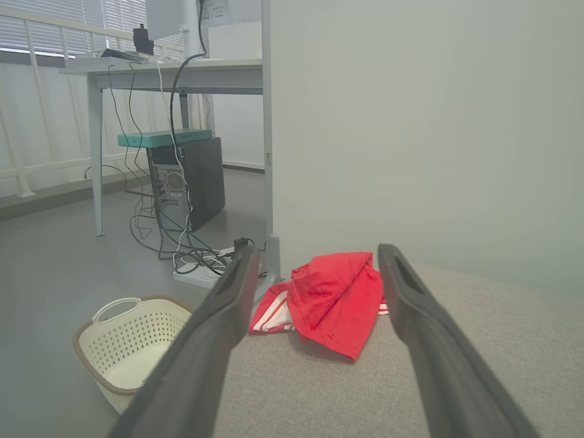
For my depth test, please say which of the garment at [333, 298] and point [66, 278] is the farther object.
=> My answer is point [66, 278].
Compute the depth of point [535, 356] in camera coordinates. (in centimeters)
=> 30.6 cm from the camera.
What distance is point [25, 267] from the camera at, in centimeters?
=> Estimated at 127.0 cm.
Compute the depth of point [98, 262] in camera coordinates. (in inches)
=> 51.8 in from the camera.
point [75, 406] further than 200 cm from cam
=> no
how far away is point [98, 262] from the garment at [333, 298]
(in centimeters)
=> That's roughly 129.2 cm.
